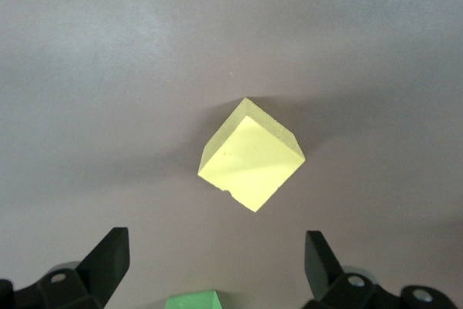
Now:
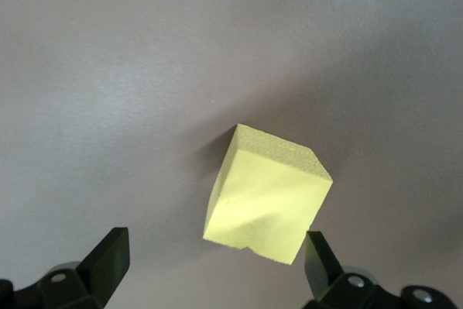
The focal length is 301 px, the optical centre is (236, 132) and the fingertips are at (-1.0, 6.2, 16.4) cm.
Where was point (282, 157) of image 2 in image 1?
[274, 132]
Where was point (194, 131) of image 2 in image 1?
[209, 92]
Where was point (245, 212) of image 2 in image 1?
[235, 164]
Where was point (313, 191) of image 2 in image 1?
[289, 163]
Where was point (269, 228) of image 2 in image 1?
[248, 181]
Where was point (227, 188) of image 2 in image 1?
[228, 142]
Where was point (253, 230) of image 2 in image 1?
[236, 179]
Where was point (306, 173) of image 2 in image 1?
[289, 149]
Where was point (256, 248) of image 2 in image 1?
[234, 193]
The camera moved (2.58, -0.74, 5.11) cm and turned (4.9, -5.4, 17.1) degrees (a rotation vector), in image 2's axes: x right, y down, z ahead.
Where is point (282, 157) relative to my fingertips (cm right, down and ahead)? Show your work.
Same point in image 1: (274, 132)
Lens distortion: small
With the camera's turn undone = (274, 132) rotated by (-4.9, 5.4, -17.1) degrees = (305, 142)
Parallax in x = 305 − 282 = 23 px
Pixels from centre = 305 − 236 = 69 px
Depth = (focal length × move right − pixels from centre × move ahead) / parallax = (301 × 2.58 − 69 × 5.11) / 23 = (776.58 − 352.59) / 23 = 423.99 / 23 = 18.4 cm
Right of the camera = (x − centre x) × depth / focal length = (282 − 236) × 18.4 / 301 = 2.8 cm
Down from the camera = (y − centre y) × depth / focal length = (157 − 132) × 18.4 / 301 = 1.5 cm
Offset = (right, down, depth) − fingertips = (2.8, 1.5, 18.4) − (-1.0, 6.2, 16.4) = (3.8, -4.7, 2.0) cm
Is that point where the fingertips would close? no
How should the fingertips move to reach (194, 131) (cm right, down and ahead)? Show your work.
Same point in image 1: (209, 92)
Lens distortion: small
With the camera's turn undone = (209, 92) rotated by (-4.9, 5.4, -17.1) degrees = (230, 123)
Parallax in x = 230 − 194 = 36 px
Pixels from centre = 230 − 236 = -6 px
Depth = (focal length × move right − pixels from centre × move ahead) / parallax = (301 × 2.58 − (-6) × 5.11) / 36 = (776.58 − (-30.66)) / 36 = 807.24 / 36 = 22.4 cm
Right of the camera = (x − centre x) × depth / focal length = (194 − 236) × 22.4 / 301 = -3.1 cm
Down from the camera = (y − centre y) × depth / focal length = (131 − 132) × 22.4 / 301 = -0.1 cm
Offset = (right, down, depth) − fingertips = (-3.1, -0.1, 22.4) − (-1.0, 6.2, 16.4) = (-2.1, -6.3, 6.0) cm
Is that point where the fingertips would close? no
